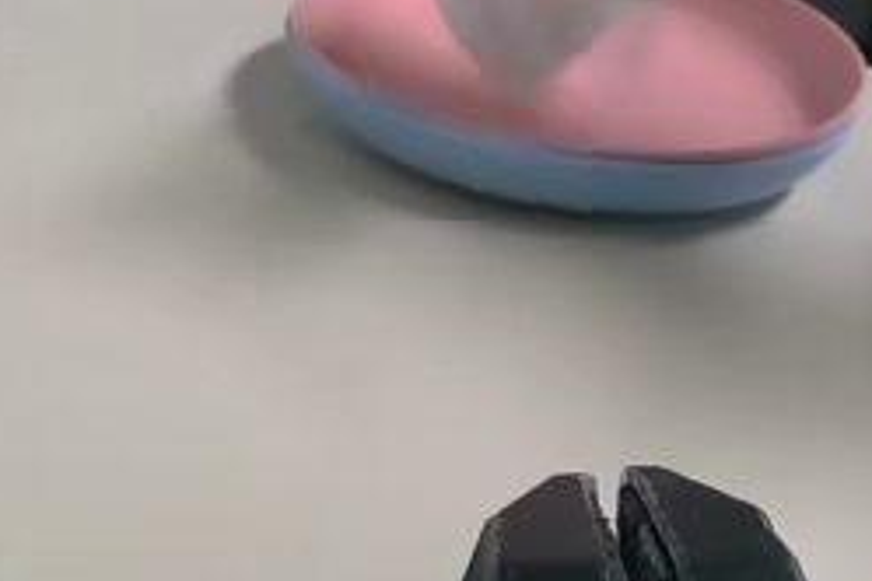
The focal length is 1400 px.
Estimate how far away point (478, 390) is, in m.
0.32
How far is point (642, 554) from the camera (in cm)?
8.1
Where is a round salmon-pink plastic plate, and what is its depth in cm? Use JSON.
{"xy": [709, 99], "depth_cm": 48.6}
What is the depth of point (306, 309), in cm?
34.1
